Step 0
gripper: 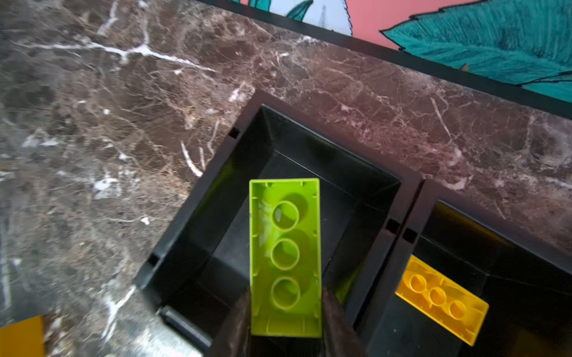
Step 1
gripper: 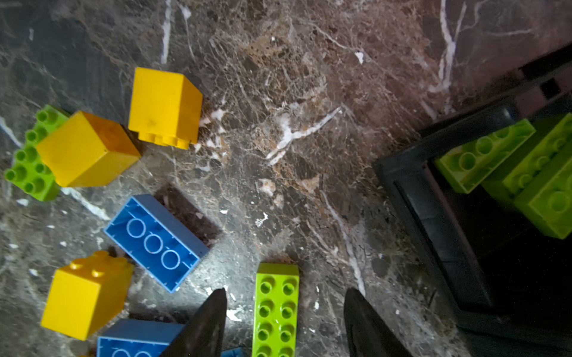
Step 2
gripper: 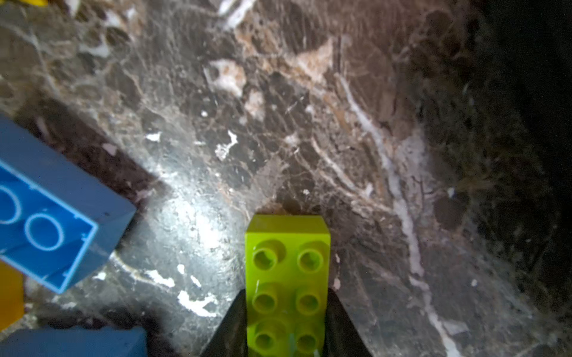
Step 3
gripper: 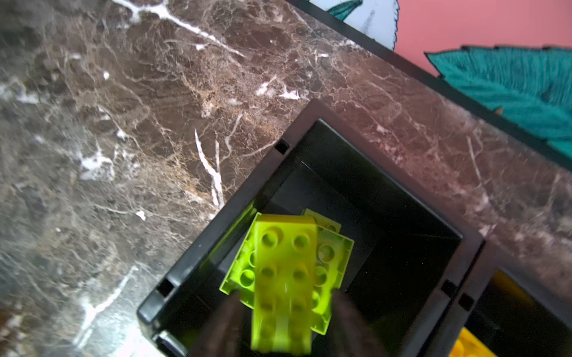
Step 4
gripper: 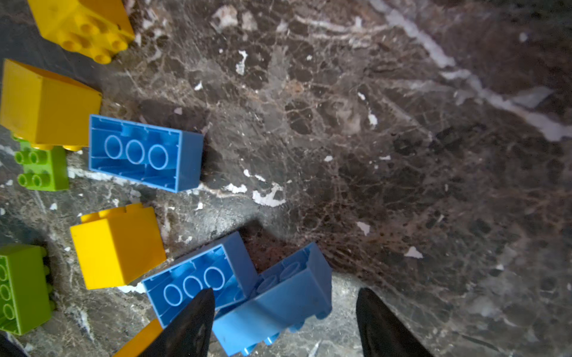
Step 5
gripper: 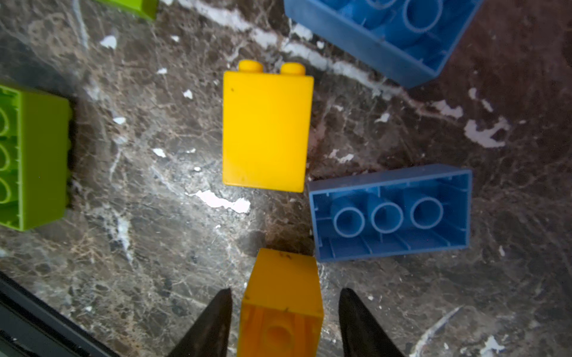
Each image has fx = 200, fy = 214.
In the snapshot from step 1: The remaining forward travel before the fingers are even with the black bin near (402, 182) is 5.0cm.
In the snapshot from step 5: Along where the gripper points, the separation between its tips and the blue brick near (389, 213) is 1.2cm.
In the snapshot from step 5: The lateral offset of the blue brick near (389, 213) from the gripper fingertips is 4.8cm right.
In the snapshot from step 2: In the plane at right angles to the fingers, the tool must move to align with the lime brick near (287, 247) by 0.2cm right and 3.6cm up.
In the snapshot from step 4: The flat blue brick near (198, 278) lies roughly 5.3cm from the fingertips.
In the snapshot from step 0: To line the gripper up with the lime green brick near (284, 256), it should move 0.1cm right and 2.1cm up.
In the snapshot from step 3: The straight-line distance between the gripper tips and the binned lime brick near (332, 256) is 5.9cm.
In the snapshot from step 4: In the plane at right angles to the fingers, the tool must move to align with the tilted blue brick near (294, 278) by 0.6cm right and 1.1cm up.
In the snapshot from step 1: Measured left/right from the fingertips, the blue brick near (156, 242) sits 9.2cm left.
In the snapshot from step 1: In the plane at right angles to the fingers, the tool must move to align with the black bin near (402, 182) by 7.6cm right and 3.2cm up.
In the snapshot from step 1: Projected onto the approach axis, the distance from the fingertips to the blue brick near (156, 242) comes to 5.2cm.
